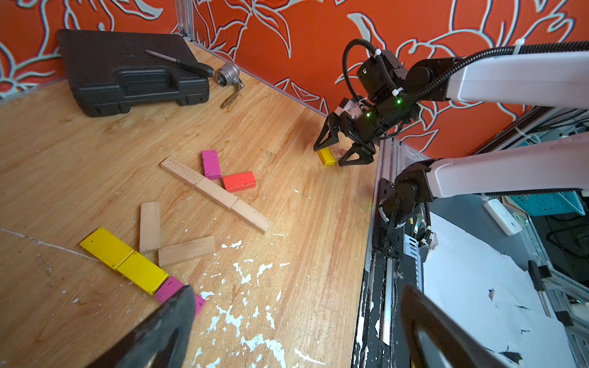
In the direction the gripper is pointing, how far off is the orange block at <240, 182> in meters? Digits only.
0.300
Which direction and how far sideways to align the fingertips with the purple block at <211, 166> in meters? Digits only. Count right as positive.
-0.170
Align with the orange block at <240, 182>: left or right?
left
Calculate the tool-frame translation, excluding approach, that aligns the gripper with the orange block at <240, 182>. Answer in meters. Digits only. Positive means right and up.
(-0.114, -0.104)
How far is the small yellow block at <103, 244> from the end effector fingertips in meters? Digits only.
0.332
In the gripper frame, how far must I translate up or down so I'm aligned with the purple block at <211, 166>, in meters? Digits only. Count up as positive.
-0.078
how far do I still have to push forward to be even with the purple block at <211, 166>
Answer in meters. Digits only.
0.311
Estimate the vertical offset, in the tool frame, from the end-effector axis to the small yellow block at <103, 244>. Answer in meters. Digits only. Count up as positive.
-0.118
